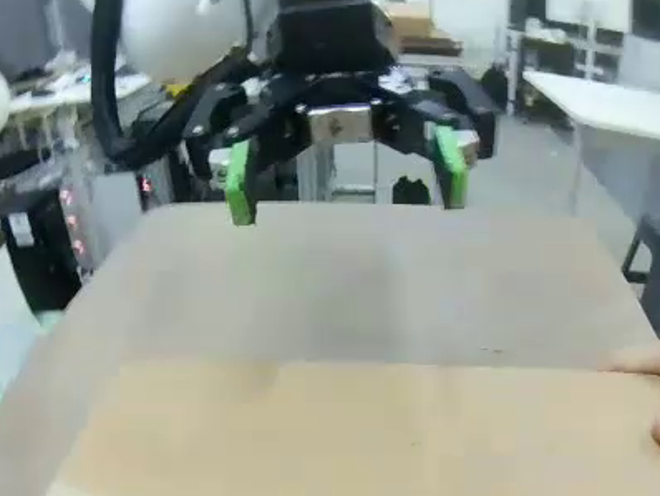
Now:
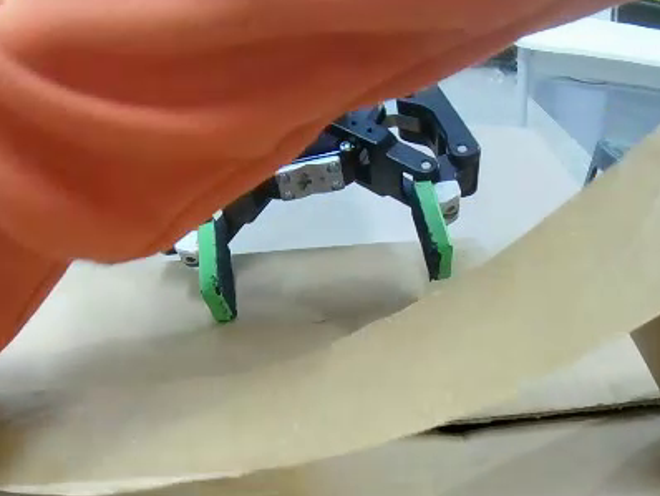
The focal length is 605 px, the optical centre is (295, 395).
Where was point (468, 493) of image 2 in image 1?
out of view
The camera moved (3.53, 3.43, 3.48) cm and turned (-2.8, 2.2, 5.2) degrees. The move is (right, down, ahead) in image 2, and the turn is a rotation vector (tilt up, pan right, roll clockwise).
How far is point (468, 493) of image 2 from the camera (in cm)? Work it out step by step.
Match in image 1: out of view, so can't triangulate
Estimated depth ~ 15.4 cm
